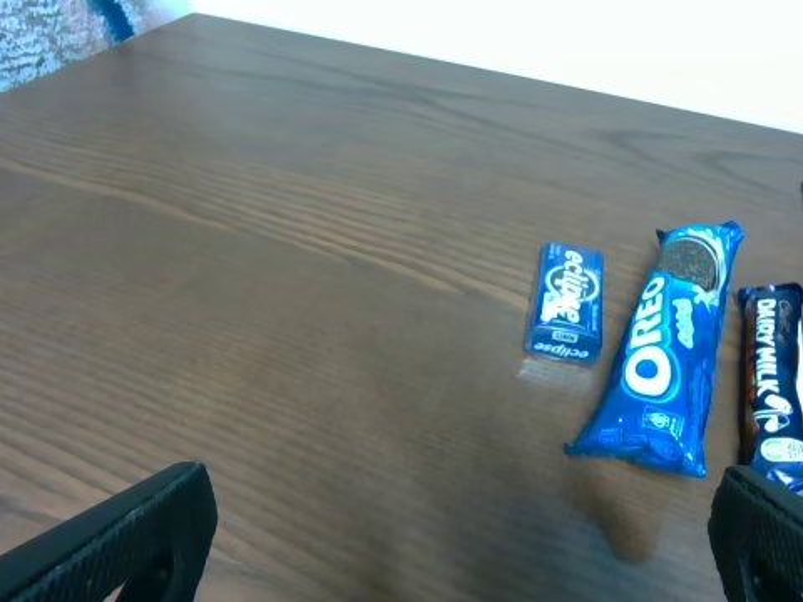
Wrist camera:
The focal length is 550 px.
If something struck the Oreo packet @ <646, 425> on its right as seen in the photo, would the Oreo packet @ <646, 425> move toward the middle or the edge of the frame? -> the middle
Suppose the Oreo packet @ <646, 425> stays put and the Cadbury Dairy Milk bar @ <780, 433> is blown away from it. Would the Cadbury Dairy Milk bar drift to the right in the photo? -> yes
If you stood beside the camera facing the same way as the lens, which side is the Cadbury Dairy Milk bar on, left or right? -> right
